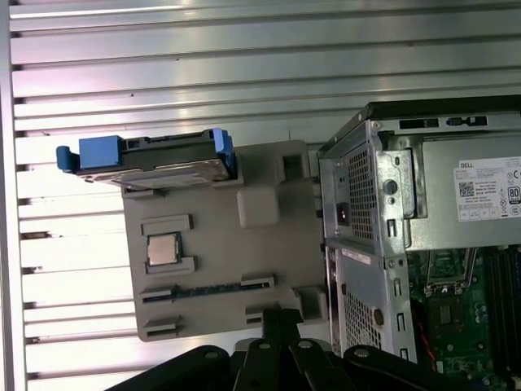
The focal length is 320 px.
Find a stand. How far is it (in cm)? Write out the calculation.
Pixel: (219, 244)
Edges: (129, 251), (322, 228)
Span in the image = √((322 − 129)² + (251 − 228)²) = 194 px
Physical span ≈ 22.2 cm
Depth = focal length × physical span ÷ span in the image = 320 × 22.2 ÷ 194 = 36.6 cm
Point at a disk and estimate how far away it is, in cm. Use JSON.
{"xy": [151, 159], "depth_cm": 22.3}
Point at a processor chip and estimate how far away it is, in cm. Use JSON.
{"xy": [162, 251], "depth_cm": 35.6}
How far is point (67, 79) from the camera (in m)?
0.381
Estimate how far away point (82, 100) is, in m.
0.380
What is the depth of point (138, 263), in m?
0.363
